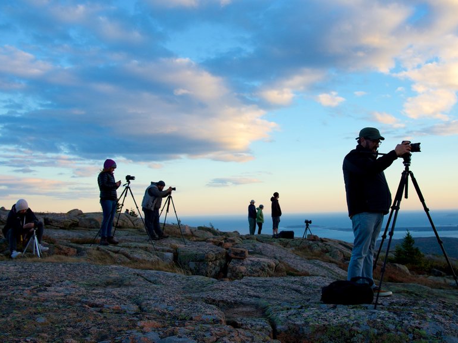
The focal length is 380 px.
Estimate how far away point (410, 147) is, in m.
5.590
